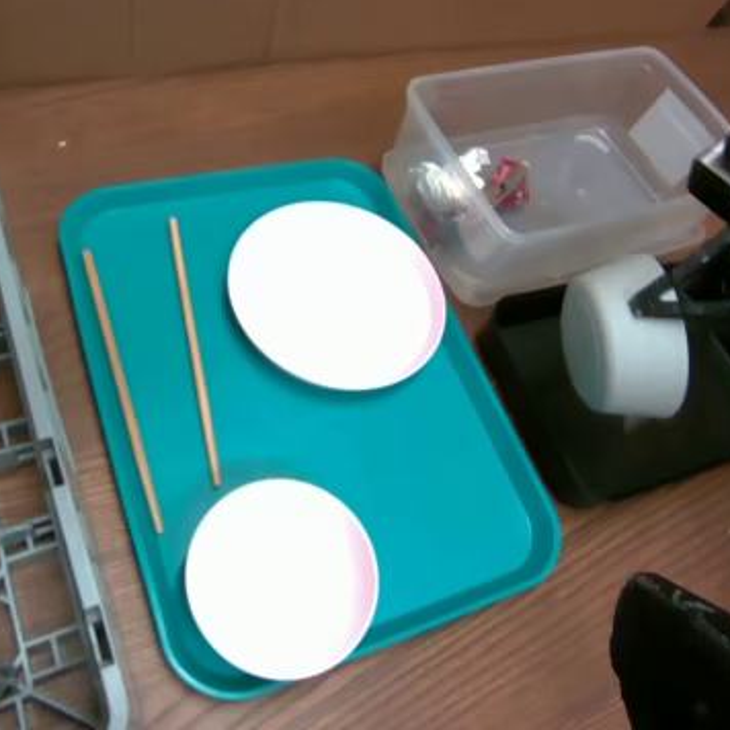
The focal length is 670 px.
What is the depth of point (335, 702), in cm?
42.5
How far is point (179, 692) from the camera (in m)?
0.410
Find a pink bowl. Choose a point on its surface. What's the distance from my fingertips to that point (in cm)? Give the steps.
Where the fingertips would meet: pixel (287, 596), depth ~ 9.5 cm
Pink bowl: pixel (279, 577), depth ~ 45.0 cm
Ahead = object depth - fingertip depth = 45.0 - 9.5 = 35.5 cm
Right of the fingertips ~ -0.9 cm
Down from the fingertips ~ 11.2 cm
Straight-line distance = sqrt(ahead**2 + right**2 + down**2) = sqrt(35.5**2 + (-0.9)**2 + 11.2**2) = 37.2 cm
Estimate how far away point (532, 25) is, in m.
0.799
